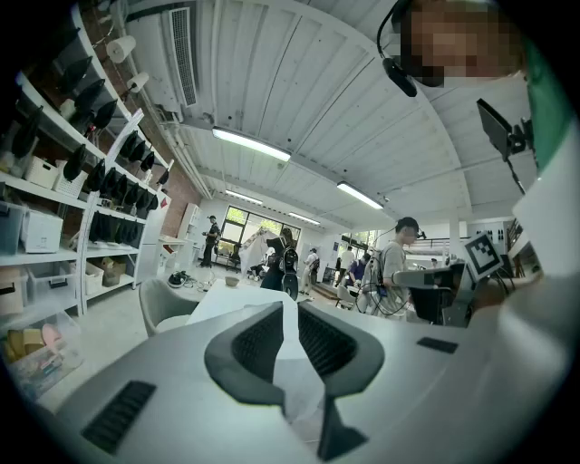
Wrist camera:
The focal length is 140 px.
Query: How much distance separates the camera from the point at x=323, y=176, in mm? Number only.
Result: 2443
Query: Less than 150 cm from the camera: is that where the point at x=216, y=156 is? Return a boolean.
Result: False
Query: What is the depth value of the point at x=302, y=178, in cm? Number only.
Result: 309.2
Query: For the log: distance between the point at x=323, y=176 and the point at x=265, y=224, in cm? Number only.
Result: 323.6
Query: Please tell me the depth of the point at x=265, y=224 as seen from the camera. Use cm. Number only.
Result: 518.2
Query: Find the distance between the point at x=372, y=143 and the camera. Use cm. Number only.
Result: 160.9
